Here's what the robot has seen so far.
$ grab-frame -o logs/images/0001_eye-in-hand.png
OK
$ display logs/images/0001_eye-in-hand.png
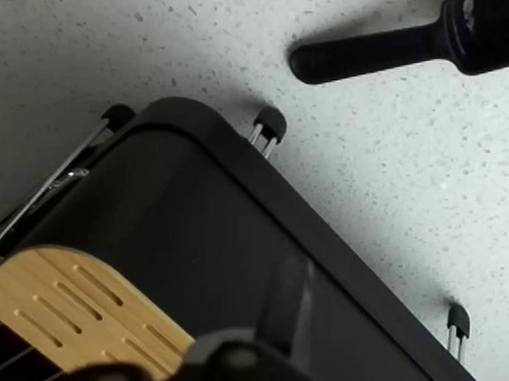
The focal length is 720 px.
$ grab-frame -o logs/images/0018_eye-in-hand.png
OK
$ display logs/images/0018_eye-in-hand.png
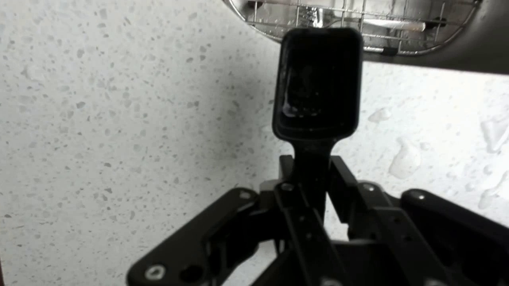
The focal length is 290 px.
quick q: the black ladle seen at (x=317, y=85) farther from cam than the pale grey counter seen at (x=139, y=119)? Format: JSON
{"estimate": false}
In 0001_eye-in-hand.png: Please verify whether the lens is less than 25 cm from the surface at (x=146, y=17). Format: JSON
{"estimate": false}
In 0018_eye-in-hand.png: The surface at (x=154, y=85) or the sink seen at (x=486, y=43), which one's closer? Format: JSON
{"estimate": "surface at (x=154, y=85)"}
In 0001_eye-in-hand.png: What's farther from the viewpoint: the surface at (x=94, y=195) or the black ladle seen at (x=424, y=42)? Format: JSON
{"estimate": "black ladle seen at (x=424, y=42)"}
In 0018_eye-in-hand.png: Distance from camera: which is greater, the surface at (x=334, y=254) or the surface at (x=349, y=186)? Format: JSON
{"estimate": "surface at (x=349, y=186)"}
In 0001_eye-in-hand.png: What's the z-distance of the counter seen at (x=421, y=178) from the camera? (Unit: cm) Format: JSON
{"estimate_cm": 44.0}
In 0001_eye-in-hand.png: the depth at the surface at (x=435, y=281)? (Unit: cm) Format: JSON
{"estimate_cm": 48.2}
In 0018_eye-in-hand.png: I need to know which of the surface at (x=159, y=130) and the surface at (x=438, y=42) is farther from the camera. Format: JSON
{"estimate": "surface at (x=438, y=42)"}
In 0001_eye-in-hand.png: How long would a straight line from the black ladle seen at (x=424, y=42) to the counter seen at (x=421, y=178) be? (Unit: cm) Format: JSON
{"estimate_cm": 9.8}
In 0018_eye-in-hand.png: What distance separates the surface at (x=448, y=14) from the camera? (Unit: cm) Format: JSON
{"estimate_cm": 40.9}
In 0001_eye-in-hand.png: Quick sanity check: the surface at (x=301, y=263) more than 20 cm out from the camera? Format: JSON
{"estimate": false}
